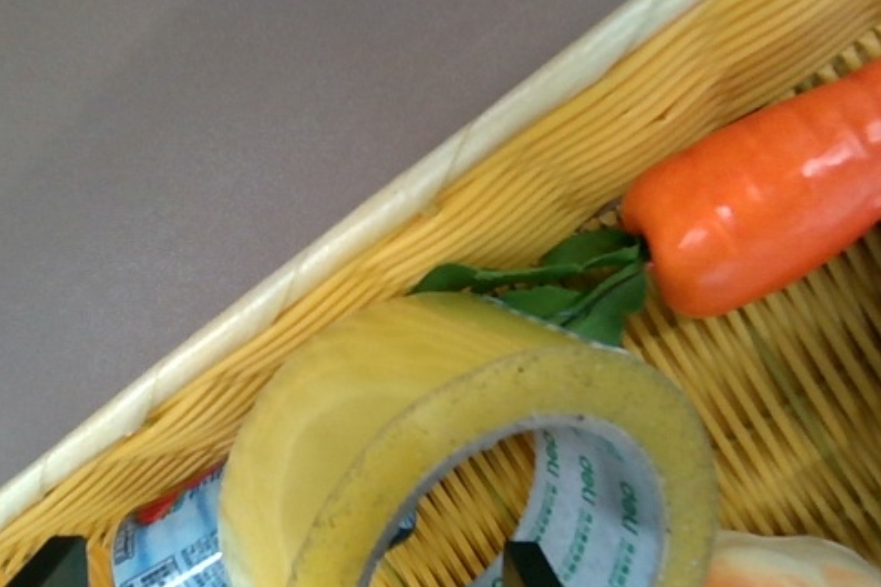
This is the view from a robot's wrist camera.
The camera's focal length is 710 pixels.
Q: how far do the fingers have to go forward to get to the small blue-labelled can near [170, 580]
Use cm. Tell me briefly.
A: 2.4 centimetres from the fingertips.
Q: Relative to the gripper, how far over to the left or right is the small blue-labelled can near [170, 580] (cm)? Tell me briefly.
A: About 3.7 centimetres to the left.
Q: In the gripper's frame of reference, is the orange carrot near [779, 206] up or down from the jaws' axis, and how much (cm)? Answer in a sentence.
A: Go 8.1 centimetres up.
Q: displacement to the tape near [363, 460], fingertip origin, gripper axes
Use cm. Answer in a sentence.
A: You'd move 1.4 centimetres to the right, 3.4 centimetres up and 3.1 centimetres back.
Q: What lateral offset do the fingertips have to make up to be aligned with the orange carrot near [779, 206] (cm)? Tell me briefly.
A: 10.9 centimetres to the right, approximately.
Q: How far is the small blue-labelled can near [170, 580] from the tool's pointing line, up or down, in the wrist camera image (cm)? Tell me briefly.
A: Looks like 1.9 centimetres down.
